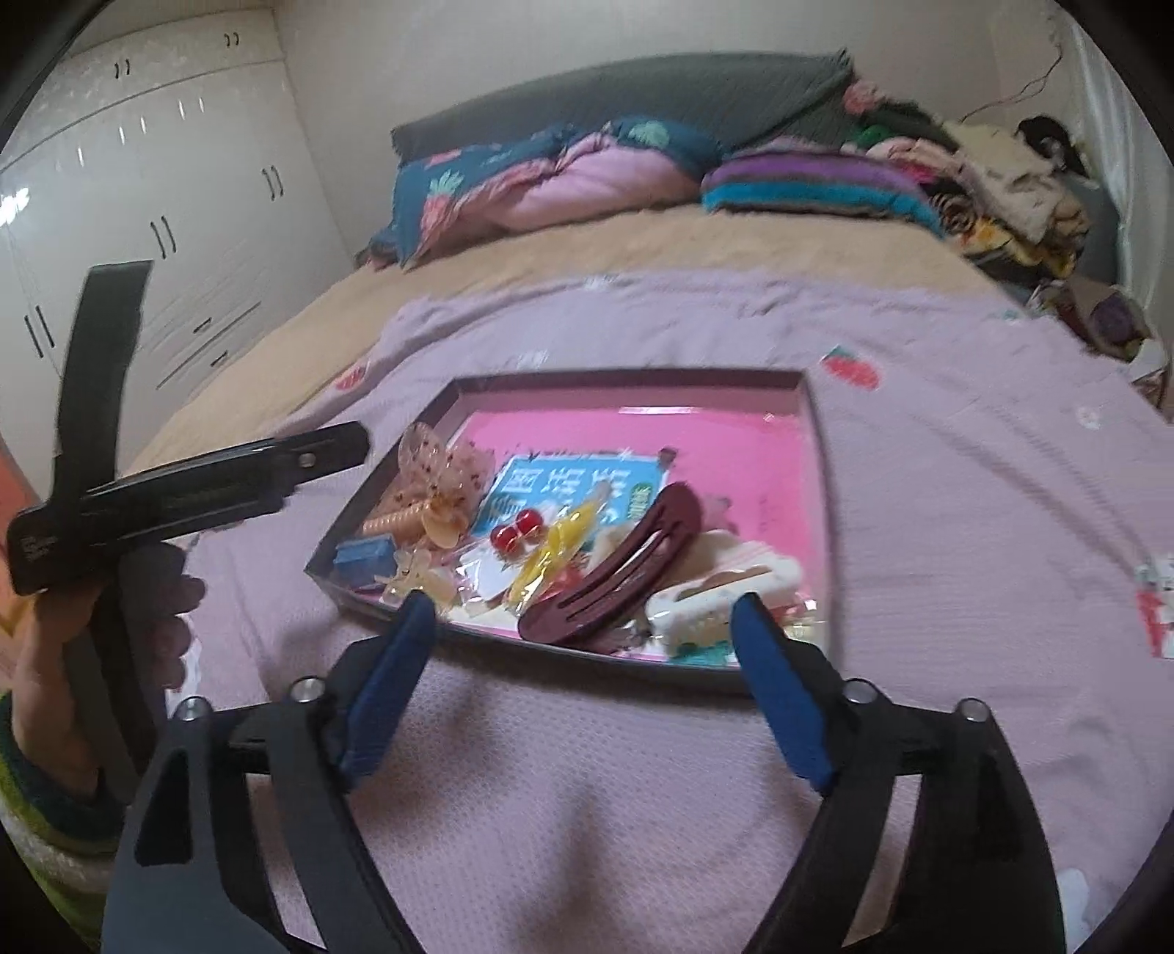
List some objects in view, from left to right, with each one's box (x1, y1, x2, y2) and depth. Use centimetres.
1. pink shallow box: [306, 369, 839, 688], 30.5 cm
2. blue plastic block: [333, 536, 397, 589], 25.6 cm
3. yellow wrapped candy: [505, 481, 612, 615], 22.7 cm

